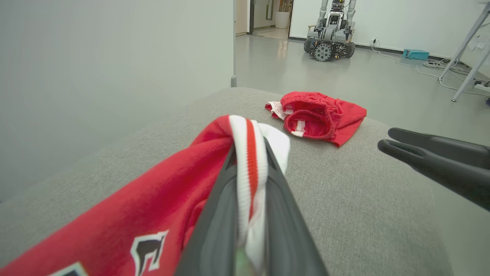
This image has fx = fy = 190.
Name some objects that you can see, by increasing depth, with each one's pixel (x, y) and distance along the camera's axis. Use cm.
- wheeled robot: [330, 38], 249.9 cm
- teal box: [407, 53], 288.4 cm

